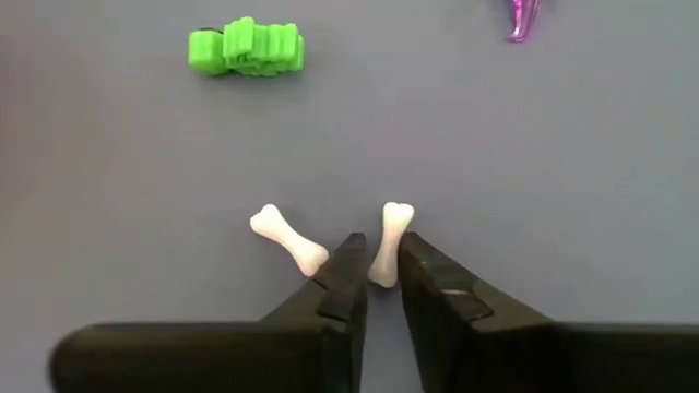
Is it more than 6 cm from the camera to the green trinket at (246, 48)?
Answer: yes
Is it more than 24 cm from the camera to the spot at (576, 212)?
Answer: no
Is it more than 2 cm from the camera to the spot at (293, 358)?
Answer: yes
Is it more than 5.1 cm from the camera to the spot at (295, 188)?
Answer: yes
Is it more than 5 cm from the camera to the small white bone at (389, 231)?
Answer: yes
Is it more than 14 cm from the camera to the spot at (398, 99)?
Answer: no
